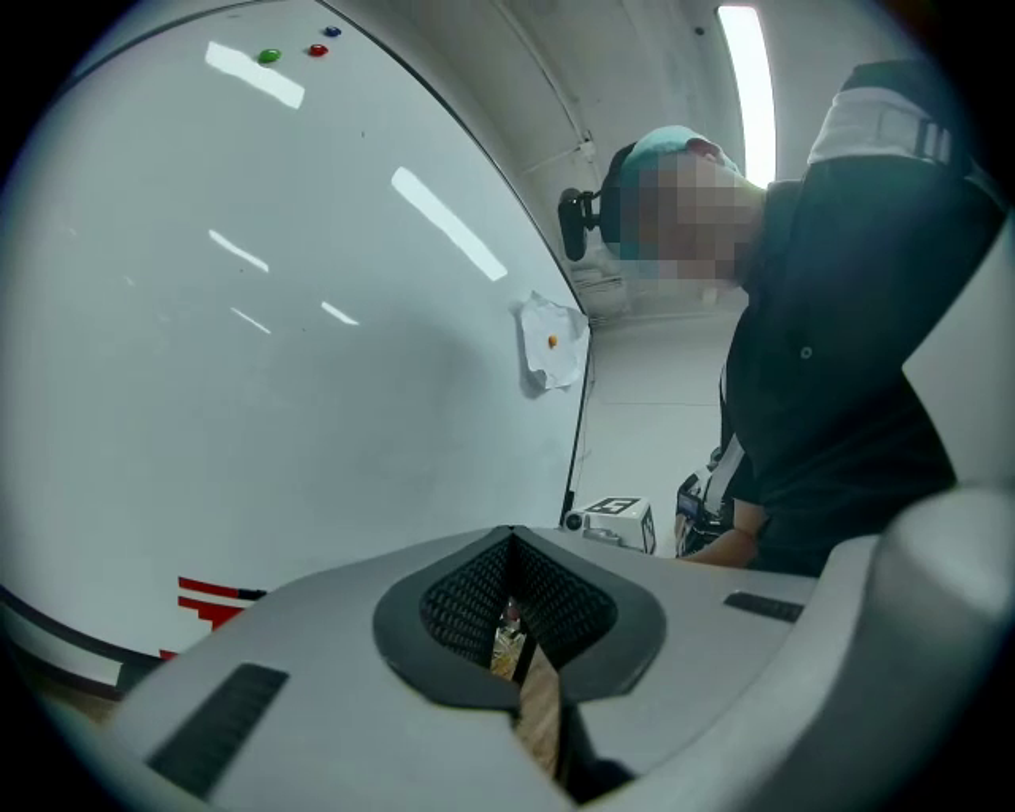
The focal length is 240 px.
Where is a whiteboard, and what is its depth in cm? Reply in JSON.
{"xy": [291, 409], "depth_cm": 15.4}
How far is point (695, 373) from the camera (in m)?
1.751
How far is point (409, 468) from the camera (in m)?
0.239
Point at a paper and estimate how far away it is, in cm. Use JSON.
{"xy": [555, 330], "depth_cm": 47.2}
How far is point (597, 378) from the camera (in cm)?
225.1
